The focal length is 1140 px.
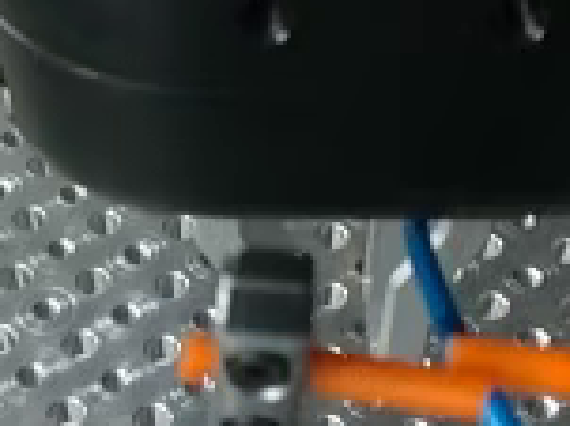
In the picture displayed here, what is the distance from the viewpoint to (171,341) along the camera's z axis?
10.83 inches

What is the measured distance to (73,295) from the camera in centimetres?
28.4

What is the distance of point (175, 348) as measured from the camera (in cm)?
27.3

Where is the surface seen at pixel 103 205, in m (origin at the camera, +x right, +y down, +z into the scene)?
(-0.048, -0.002, 0.305)

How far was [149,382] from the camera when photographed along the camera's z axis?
0.267m

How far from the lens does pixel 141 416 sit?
261mm

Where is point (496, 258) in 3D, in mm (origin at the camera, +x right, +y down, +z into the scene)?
(54, 12, 298)

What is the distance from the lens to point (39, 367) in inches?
10.60

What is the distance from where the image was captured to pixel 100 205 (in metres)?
0.305

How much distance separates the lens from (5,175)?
0.312 metres

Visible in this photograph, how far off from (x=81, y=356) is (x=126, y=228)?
4.2 centimetres

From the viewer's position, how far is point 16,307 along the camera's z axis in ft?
0.921

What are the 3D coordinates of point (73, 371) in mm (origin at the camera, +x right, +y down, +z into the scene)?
(-50, 38, 268)
